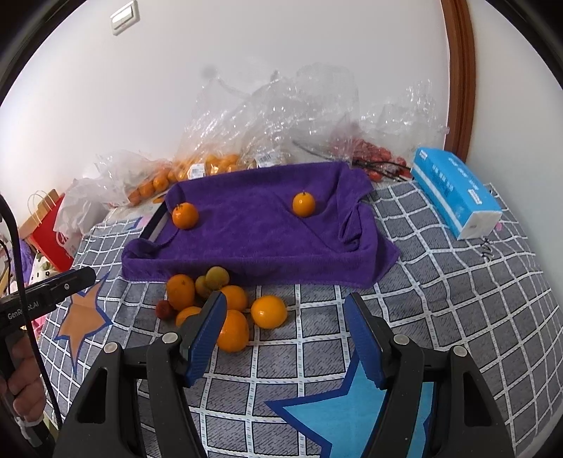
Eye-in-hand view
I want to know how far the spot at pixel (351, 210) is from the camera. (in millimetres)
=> ~261 millimetres
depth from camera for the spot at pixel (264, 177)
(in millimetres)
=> ~364 millimetres
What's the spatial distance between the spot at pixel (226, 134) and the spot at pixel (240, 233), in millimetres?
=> ~243 millimetres
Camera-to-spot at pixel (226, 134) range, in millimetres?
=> ~404 millimetres
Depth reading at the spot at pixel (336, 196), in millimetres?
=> ~316 millimetres
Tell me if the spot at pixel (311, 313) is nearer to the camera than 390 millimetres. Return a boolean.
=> true
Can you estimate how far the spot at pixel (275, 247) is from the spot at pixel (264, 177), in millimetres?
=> ~152 millimetres
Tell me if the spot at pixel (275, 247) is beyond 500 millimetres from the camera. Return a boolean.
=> false
